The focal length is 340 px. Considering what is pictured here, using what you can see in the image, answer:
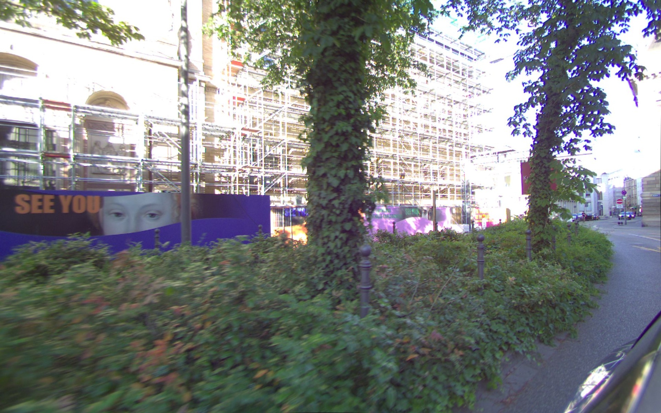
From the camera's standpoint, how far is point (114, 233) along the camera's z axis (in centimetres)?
744

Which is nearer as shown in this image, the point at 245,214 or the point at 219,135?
the point at 245,214

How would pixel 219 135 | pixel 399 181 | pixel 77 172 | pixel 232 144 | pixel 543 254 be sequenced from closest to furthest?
pixel 543 254, pixel 77 172, pixel 219 135, pixel 232 144, pixel 399 181

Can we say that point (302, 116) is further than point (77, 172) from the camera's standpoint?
No

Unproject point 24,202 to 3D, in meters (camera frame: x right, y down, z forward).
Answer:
(-5.88, 0.00, 6.66)

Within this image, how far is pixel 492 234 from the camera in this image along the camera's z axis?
10757 millimetres

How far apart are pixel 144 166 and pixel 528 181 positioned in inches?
597

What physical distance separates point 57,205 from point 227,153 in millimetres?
12782

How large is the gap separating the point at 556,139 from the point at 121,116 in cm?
1714

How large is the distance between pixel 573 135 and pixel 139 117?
16.1m

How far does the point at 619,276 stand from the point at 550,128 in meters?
3.74

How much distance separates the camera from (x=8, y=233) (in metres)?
6.49

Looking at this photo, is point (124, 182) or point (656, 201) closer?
point (124, 182)

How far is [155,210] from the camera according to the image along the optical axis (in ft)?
26.1

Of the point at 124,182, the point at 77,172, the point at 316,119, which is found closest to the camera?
the point at 316,119

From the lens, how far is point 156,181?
16.5m

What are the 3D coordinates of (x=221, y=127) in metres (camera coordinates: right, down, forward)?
(-5.61, -3.90, 18.35)

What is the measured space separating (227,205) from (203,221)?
720mm

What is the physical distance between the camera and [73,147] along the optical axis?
1466cm

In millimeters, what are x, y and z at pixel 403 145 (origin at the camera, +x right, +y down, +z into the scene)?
(6735, -4764, 29852)

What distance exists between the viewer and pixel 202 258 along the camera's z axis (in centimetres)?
624

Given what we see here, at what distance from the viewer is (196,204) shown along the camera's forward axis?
8511mm

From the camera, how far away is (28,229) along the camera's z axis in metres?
6.63
